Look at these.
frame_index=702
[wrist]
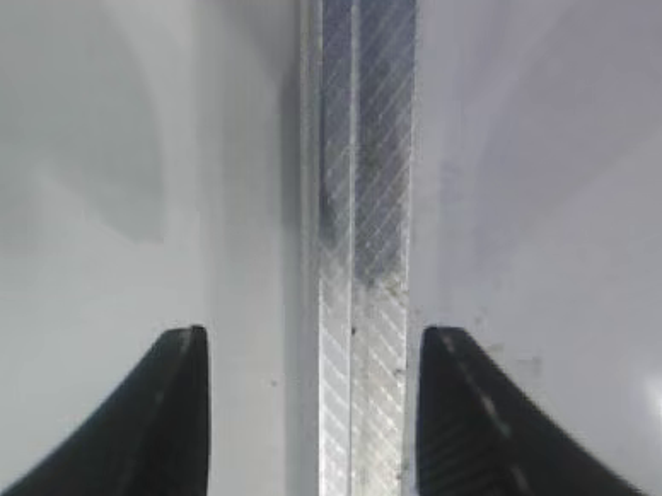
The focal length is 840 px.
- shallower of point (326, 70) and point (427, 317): Point (326, 70)
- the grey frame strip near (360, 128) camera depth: 0.146 meters
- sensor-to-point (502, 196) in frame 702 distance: 0.159 meters
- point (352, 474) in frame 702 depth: 0.172 meters
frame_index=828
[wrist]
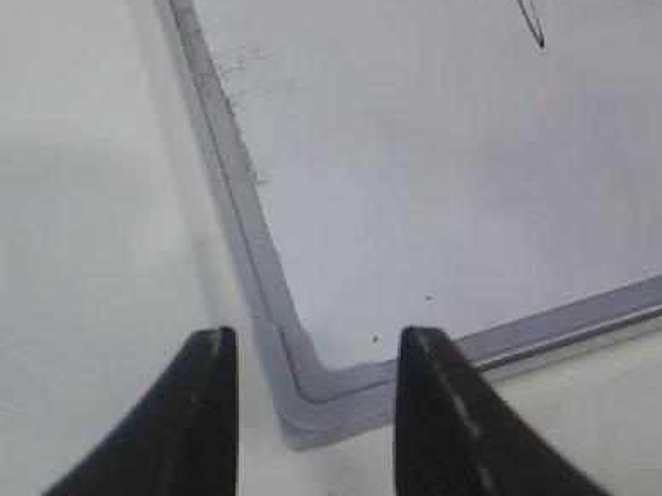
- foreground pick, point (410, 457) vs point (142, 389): Point (410, 457)
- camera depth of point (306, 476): 0.310 meters
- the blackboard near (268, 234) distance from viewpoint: 0.352 meters
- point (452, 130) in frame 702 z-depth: 0.151 meters
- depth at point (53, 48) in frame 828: 0.426 meters
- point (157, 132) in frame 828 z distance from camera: 0.394 meters
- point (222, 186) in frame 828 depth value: 0.368 meters
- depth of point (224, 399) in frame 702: 0.169 meters
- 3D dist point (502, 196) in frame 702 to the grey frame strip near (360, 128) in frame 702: 0.032 meters
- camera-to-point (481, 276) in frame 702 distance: 0.164 meters
